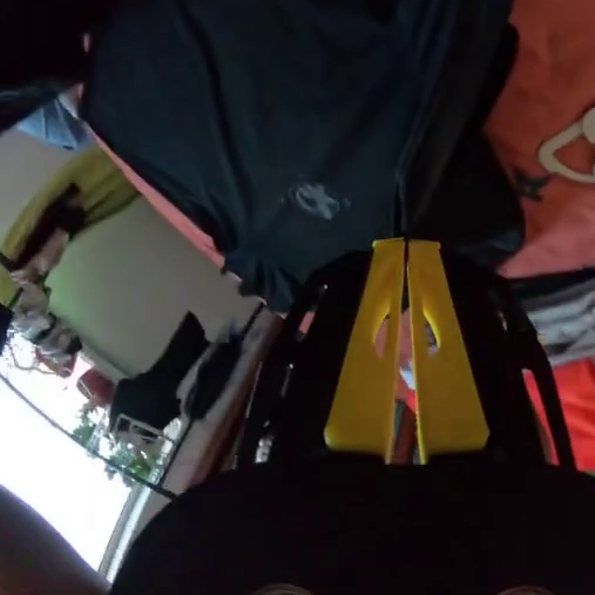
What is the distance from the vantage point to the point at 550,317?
1.228 feet

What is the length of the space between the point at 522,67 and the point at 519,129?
0.07 meters

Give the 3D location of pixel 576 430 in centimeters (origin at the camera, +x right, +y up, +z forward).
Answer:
(40.6, -23.1, 37.0)

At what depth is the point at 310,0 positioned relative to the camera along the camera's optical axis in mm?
248

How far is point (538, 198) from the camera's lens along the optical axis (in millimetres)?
313

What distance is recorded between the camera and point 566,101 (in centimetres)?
20.4

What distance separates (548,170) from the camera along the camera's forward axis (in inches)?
10.83

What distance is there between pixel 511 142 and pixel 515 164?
3.1 cm

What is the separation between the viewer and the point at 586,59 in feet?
0.53

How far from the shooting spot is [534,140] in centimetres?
25.8

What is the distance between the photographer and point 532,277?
426 millimetres

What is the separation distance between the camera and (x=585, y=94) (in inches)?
7.31

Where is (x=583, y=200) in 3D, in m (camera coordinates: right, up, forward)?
(0.331, 0.107, 0.274)

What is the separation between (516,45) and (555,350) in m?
0.39

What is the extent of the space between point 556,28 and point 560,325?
0.37m

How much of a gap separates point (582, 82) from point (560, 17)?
6.9cm

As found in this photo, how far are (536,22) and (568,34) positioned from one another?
0.03m

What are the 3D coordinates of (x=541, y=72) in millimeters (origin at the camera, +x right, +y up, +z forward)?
(216, 208, 198)
